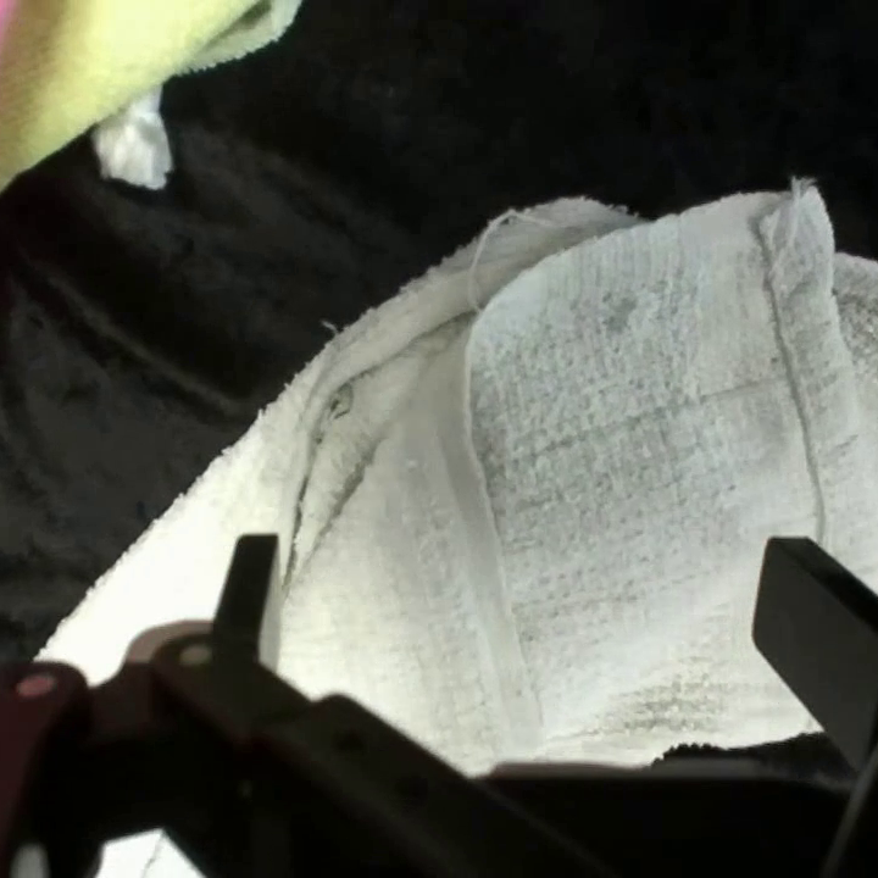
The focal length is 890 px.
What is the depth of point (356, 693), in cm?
22.2
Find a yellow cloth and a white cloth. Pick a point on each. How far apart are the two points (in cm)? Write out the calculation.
Yellow cloth: pixel (92, 50), depth ≈ 18.0 cm
White cloth: pixel (526, 471), depth ≈ 20.4 cm
Offset across the image ≈ 12.6 cm
Depth offset = 20.4 - 18.0 = 2.4 cm
Total distance = √(offset across the image² + depth offset²) = √(12.6² + 2.4²) = 12.8 cm
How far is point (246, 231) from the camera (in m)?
0.224
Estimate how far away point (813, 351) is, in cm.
20.6
